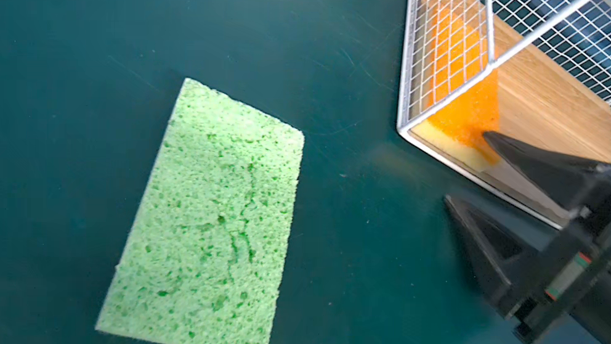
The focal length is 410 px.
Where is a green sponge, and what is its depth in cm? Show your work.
Location: (197, 278)
Edges: (140, 203), (285, 252)
Apparent size = √((285 - 140)² + (252 - 203)²) = 153 px
True size ≈ 6.8 cm
Depth = focal length · true size / apparent size = 410 · 6.8 / 153 = 18.2 cm
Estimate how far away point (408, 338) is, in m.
0.245
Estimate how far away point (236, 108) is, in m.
0.213
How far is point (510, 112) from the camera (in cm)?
36.1
